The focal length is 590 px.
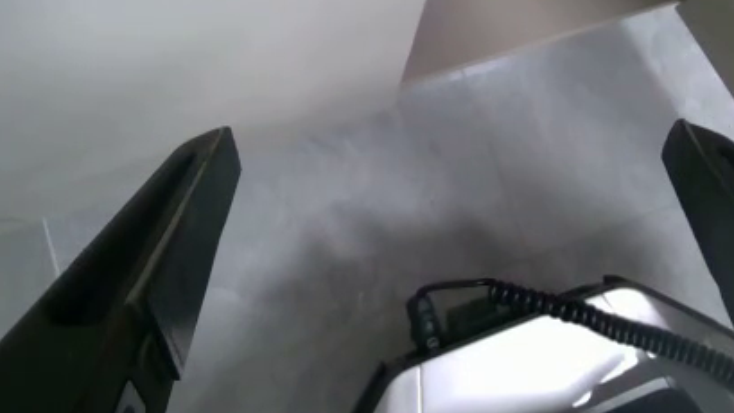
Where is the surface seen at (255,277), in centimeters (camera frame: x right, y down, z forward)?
(-13.1, 8.4, 72.1)

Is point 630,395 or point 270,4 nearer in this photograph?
point 270,4

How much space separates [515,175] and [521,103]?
0.10 metres

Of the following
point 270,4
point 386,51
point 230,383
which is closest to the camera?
point 270,4

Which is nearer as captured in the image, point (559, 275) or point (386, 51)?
point (386, 51)

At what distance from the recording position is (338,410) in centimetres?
72.9

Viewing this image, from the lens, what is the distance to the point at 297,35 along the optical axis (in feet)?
1.29

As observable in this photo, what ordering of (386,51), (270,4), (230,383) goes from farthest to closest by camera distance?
(230,383), (386,51), (270,4)

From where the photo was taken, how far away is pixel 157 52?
0.36 metres

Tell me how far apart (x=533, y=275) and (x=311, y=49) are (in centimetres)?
45.4

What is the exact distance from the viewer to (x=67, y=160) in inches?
19.71

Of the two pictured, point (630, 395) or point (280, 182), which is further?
point (280, 182)

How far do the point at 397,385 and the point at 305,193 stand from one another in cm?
29.1

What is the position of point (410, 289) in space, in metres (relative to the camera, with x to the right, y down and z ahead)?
(0.055, 0.102, 0.732)

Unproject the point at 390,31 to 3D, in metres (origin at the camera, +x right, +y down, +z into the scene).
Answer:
(0.019, -0.135, 0.442)

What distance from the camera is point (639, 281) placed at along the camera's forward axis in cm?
75.2

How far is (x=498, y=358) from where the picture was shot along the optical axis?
50.4cm

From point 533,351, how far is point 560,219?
28.9 cm

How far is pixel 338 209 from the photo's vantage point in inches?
28.78

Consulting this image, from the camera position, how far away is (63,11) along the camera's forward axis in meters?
0.28

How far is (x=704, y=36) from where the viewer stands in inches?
25.86

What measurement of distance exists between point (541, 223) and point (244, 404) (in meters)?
0.42

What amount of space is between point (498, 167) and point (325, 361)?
0.32 metres
